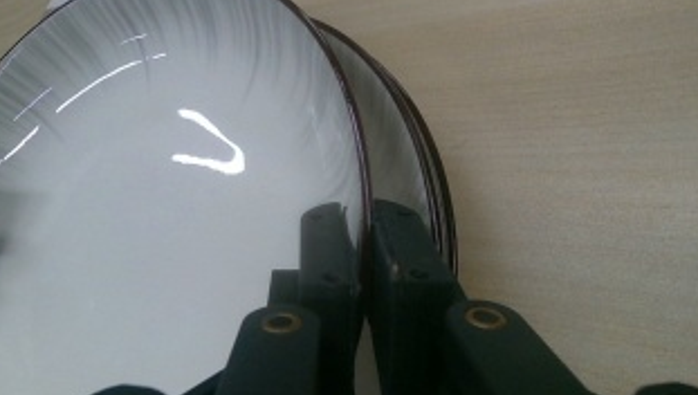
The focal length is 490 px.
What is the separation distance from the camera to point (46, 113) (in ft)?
0.608

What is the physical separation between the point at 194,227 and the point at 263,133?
0.042 meters

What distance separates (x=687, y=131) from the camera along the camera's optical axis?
12.7cm

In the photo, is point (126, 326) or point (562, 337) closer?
point (562, 337)

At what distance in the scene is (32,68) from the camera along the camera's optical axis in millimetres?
181

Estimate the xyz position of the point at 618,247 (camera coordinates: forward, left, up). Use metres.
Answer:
(0.125, -0.066, -0.012)

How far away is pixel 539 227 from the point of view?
13.5 centimetres

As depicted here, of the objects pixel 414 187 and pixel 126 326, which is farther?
pixel 126 326

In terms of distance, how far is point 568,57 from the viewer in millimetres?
148

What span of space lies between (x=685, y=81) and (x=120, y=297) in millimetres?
187

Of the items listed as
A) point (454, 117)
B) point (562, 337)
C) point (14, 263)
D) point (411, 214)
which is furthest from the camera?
point (14, 263)

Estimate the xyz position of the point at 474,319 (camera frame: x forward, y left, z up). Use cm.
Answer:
(7.2, -1.8, -1.8)

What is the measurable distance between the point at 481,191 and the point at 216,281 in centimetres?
8.8

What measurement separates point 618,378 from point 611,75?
0.262 ft

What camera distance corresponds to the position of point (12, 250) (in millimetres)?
182

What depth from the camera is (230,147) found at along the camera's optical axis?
166 millimetres

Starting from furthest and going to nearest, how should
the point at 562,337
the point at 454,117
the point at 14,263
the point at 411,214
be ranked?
the point at 14,263, the point at 454,117, the point at 562,337, the point at 411,214

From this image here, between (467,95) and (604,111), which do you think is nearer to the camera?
(604,111)

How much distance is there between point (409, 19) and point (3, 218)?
0.175 meters

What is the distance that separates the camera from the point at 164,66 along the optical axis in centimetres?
17.6

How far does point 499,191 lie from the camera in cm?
14.3

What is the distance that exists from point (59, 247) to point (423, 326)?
166mm

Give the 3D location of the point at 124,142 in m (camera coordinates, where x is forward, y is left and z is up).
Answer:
(0.183, 0.087, 0.021)
